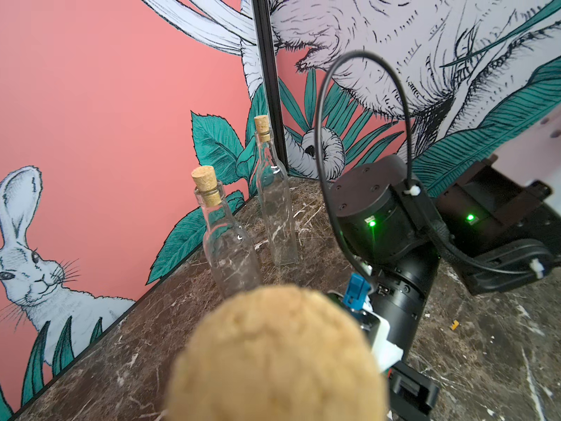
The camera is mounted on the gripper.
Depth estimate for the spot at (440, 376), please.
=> 30.6 cm
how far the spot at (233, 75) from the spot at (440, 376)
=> 70.9 cm
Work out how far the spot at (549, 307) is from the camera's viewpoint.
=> 34.9 cm
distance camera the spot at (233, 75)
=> 62.5 cm
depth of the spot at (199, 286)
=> 48.1 cm
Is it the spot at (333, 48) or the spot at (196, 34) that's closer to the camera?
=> the spot at (196, 34)
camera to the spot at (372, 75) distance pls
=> 58.1 cm
